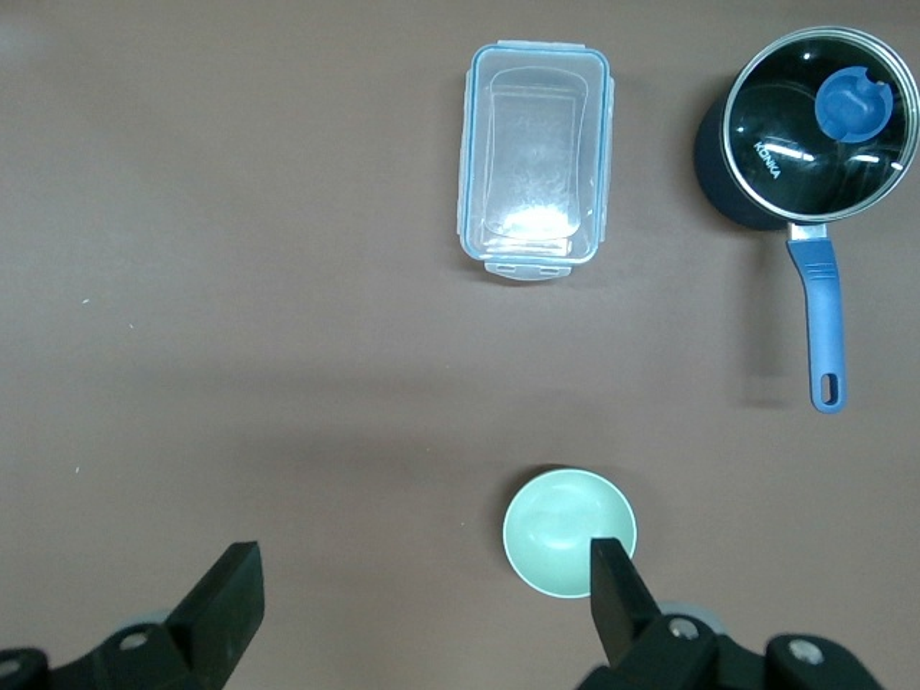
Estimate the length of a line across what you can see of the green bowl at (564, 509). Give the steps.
Real span ≈ 13.4 cm
Edge pixels: (518, 574), (614, 487)
Apparent span = √((614 − 518)² + (574 − 487)²) = 130 px
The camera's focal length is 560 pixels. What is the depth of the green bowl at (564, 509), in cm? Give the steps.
Depth = focal length × real span ÷ apparent span = 560 × 13.4 ÷ 130 = 57.7 cm
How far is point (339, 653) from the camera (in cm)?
63.2
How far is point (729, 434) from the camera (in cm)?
59.8
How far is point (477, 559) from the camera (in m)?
0.619
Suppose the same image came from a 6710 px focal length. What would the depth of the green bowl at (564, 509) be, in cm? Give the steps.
Depth = focal length × real span ÷ apparent span = 6710 × 13.4 ÷ 130 = 691.6 cm
